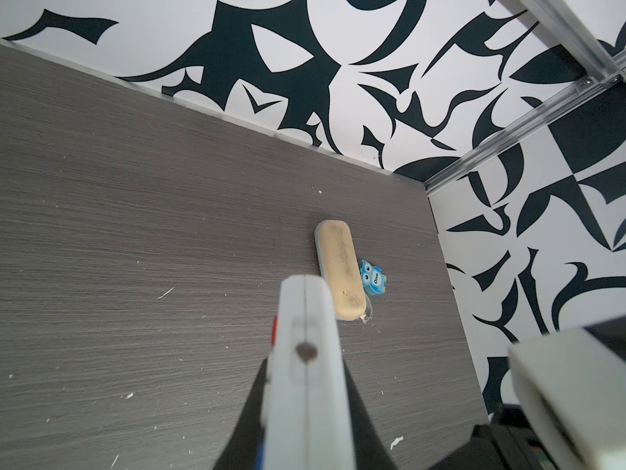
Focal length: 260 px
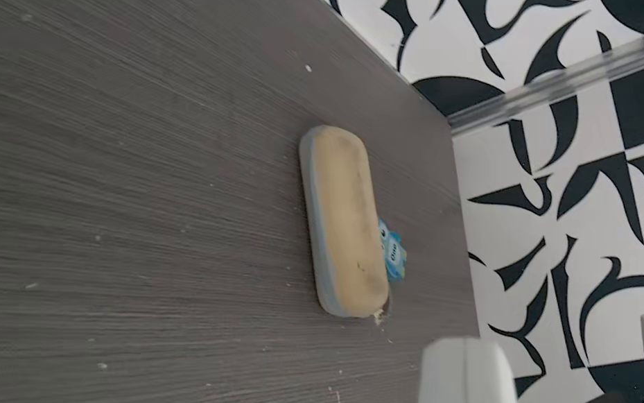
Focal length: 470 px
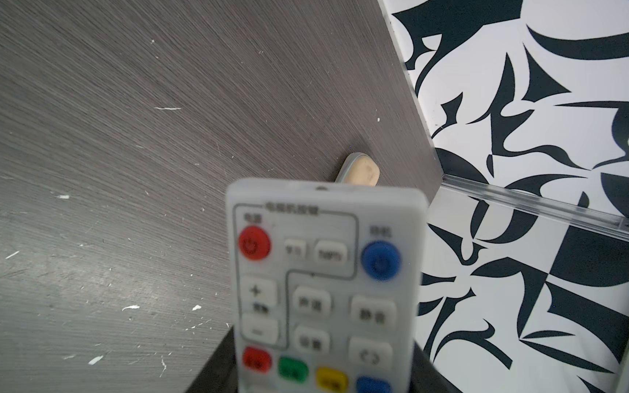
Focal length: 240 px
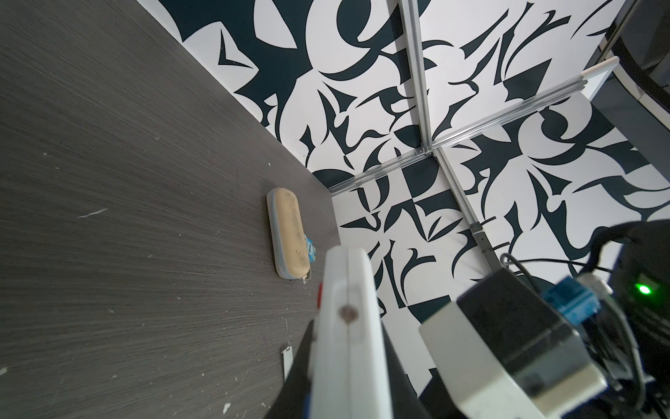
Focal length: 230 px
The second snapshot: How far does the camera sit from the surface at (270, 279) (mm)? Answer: Around 420 mm
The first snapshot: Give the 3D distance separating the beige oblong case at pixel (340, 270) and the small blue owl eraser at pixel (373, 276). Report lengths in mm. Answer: Around 105 mm
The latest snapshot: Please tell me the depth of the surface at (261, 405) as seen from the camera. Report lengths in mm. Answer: Around 318 mm
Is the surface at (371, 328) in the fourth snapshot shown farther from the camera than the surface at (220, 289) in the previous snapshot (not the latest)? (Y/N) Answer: N
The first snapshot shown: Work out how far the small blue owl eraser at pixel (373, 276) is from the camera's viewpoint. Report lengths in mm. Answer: Around 559 mm
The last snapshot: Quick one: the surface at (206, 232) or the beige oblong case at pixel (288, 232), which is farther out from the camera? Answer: The beige oblong case at pixel (288, 232)
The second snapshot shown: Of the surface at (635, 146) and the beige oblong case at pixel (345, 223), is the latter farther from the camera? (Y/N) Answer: N
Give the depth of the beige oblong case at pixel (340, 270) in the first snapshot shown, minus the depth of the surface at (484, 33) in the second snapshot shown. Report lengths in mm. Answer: -231 mm
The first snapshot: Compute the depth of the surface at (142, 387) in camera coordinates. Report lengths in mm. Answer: Around 321 mm
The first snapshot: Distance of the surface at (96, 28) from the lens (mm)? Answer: Around 388 mm
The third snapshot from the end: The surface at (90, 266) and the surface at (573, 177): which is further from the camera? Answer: The surface at (573, 177)
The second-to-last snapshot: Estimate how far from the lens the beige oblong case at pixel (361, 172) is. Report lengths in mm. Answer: Around 420 mm
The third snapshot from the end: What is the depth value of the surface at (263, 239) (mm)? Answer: Around 428 mm
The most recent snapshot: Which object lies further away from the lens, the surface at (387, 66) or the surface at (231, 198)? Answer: The surface at (387, 66)
